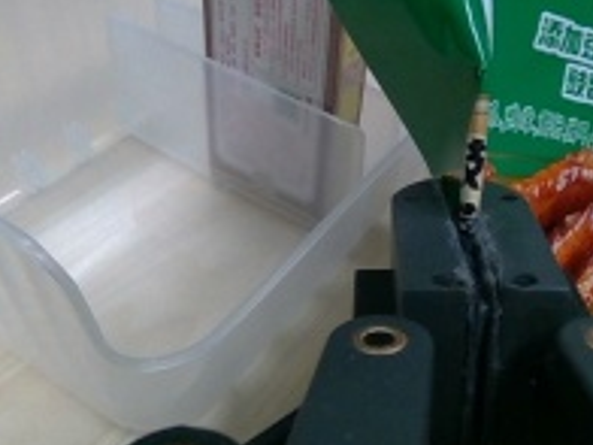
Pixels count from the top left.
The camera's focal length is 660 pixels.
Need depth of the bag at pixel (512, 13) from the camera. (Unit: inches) 4.6 in
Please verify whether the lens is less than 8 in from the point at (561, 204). yep
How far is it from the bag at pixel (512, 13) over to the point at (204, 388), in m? 0.144 m
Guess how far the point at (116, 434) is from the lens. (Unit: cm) 22.0 cm
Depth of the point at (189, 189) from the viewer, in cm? 29.9 cm
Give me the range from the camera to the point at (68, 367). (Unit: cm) 19.9 cm
